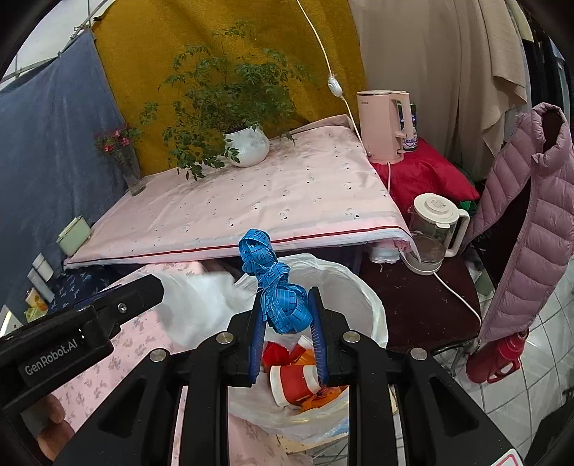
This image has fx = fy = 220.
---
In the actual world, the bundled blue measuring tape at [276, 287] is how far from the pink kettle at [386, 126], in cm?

Roughly 66.4 cm.

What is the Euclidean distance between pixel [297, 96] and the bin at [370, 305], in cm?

Roughly 81.2 cm in a straight line.

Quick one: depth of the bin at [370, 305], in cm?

The camera is 26.9 cm from the bin at [370, 305].

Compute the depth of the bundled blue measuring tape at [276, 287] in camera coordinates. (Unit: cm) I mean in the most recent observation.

11.9 cm.

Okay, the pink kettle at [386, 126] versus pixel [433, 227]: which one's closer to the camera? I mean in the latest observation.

Pixel [433, 227] is closer.

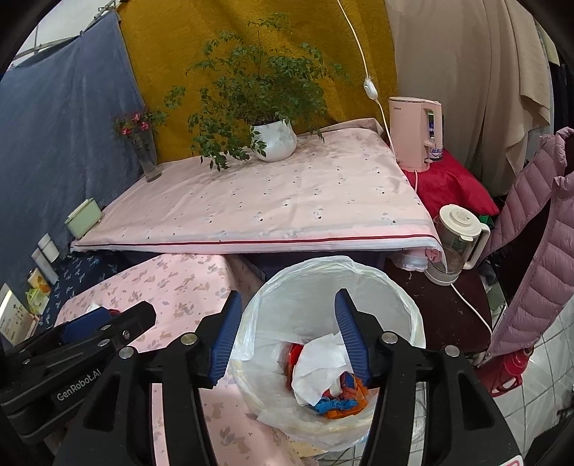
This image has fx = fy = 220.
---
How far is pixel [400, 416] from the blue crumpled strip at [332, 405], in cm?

roughly 34.9 cm

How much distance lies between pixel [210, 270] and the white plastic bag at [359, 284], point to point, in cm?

approx 27.9 cm

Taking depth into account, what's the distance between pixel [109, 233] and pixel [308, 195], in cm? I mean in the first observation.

About 80.7 cm, straight-line.

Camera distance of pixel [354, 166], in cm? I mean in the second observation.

That's 58.4 cm.

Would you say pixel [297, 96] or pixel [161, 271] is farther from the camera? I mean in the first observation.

Pixel [297, 96].

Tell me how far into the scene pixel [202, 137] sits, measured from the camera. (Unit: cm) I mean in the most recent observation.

It's 57.4 cm away.

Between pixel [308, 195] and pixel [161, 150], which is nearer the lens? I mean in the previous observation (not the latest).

pixel [308, 195]

